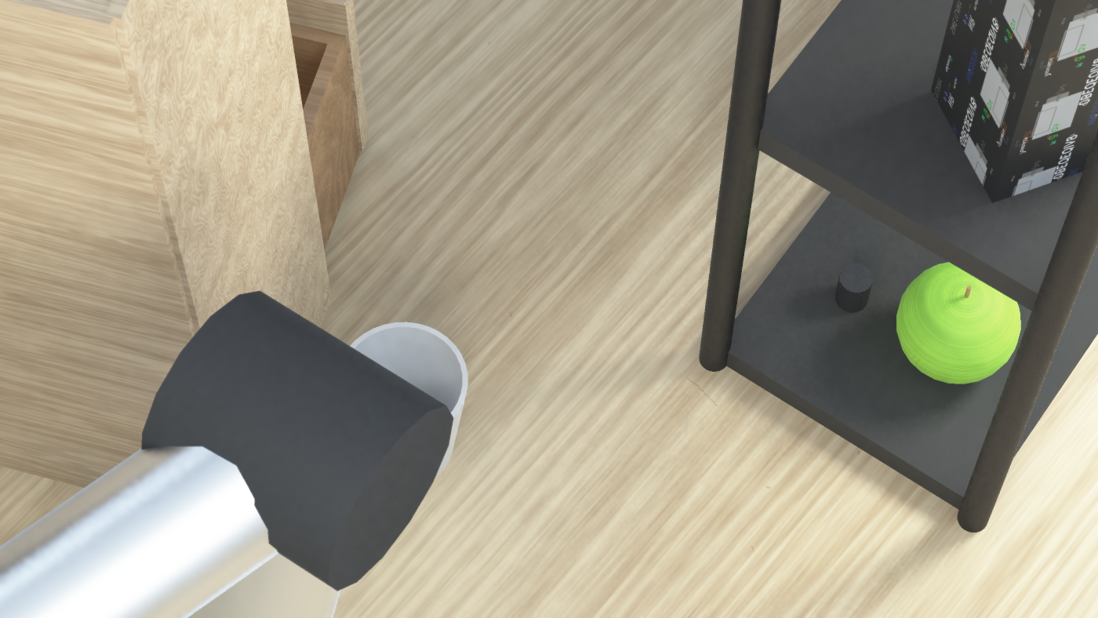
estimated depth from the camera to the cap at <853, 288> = 1.48 meters
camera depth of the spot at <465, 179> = 1.57 meters
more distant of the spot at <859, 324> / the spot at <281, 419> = the spot at <859, 324>
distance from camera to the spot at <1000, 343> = 1.44 meters
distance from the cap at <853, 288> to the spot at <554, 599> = 0.25 meters
